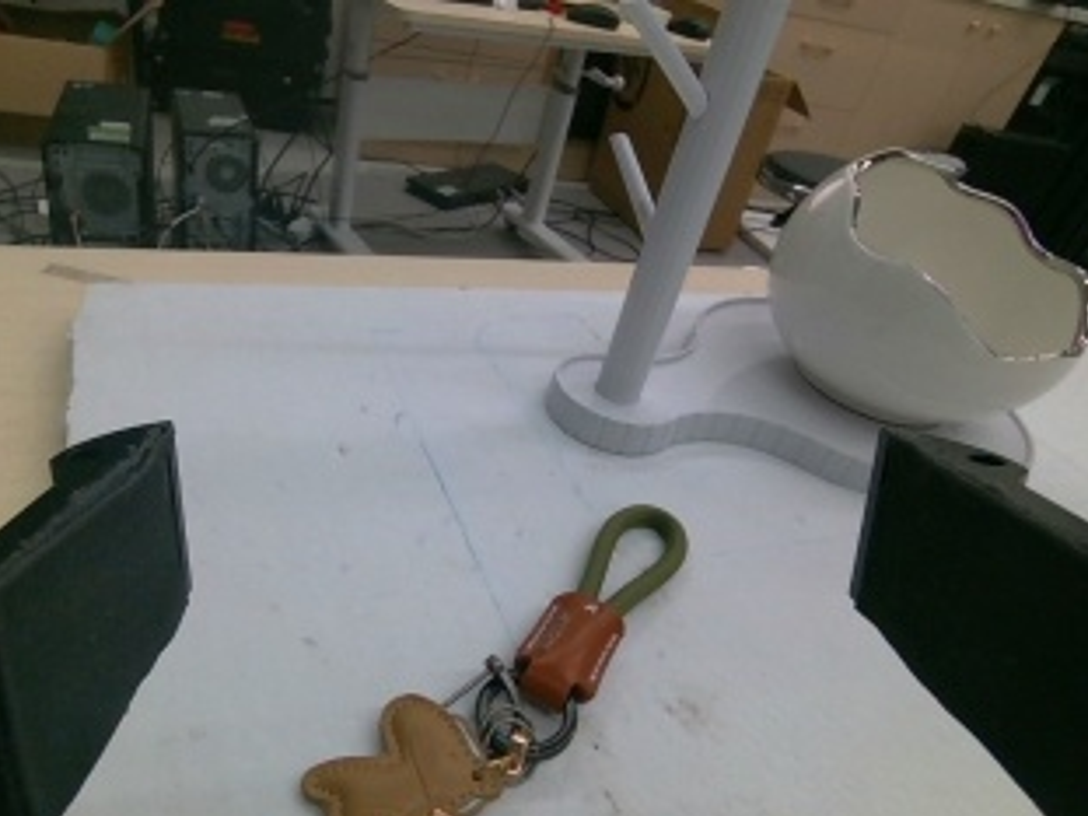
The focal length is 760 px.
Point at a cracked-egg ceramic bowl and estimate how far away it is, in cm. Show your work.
Location: (932, 309)
Edge pixels: (809, 197), (1025, 402)
Size in pixels = sqrt((1025 - 809)^2 + (402 - 197)^2) = 298 px
Actual size ≈ 12.5 cm
Depth = focal length * actual size / size in pixels = 760 * 12.5 / 298 = 31.9 cm
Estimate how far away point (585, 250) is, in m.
2.260
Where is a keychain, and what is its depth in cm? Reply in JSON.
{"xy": [400, 796], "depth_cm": 18.0}
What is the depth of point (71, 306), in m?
0.374
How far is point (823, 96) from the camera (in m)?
2.651
